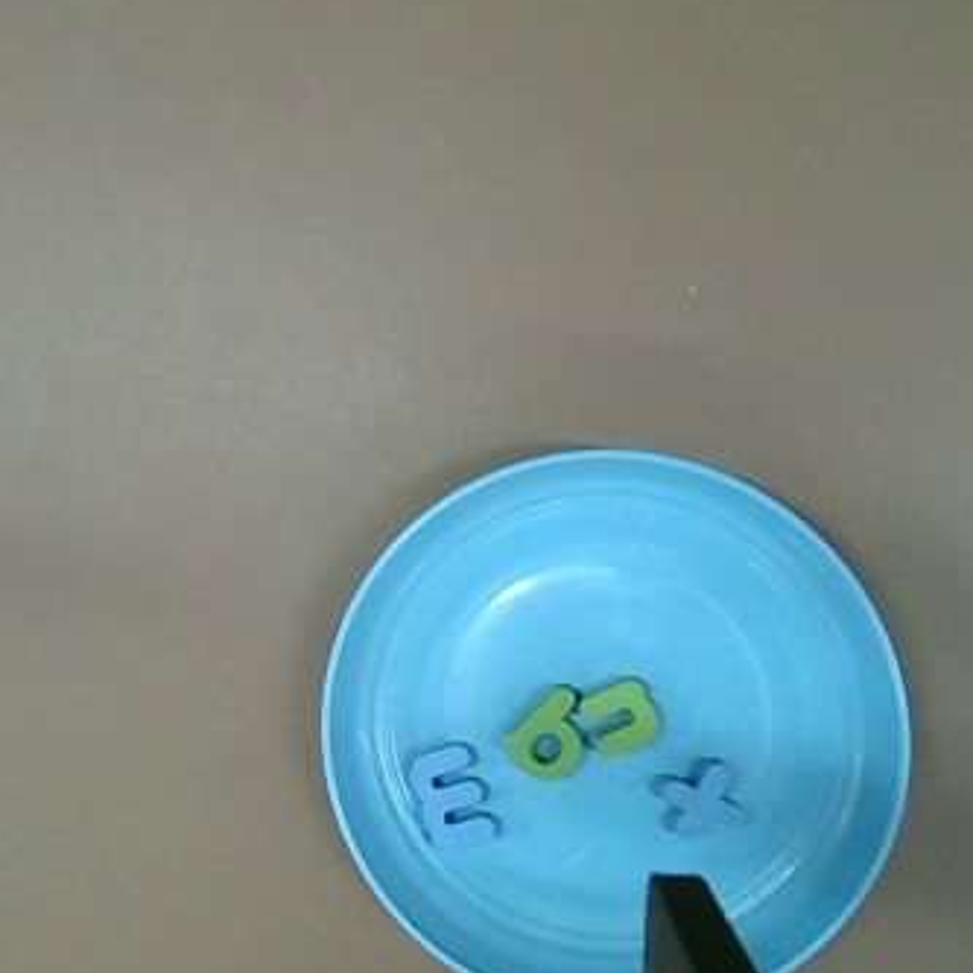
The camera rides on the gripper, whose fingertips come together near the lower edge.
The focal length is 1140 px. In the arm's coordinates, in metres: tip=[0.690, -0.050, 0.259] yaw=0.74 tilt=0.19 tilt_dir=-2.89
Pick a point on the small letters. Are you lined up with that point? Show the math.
Small letters: at (580, 723)
Going straight down, the gripper lands at: (471, 675)
Error right in the picture ≈ 0.040 m
Error up in the picture ≈ -0.017 m
Picture right, in the arm's axes = (cos(yaw), sin(yaw)) = (cos(0.74), sin(0.74)) = (0.738, 0.674)
Picture up, in the arm's axes = (-sin(yaw), cos(yaw)) = (-0.674, 0.738)
Move = error right × picture right + error up × picture up = 0.040 × (0.738, 0.674) + (-0.017) × (-0.674, 0.738) = (0.041, 0.014) m
Goal = tip + move = (0.690, -0.050) + (0.041, 0.014) = (0.731, -0.036) m
Length of the move = √(0.041² + 0.014²) = 0.043 m
Lined up (within 0.02 m)? 0.043 ≥ 0.02, so no
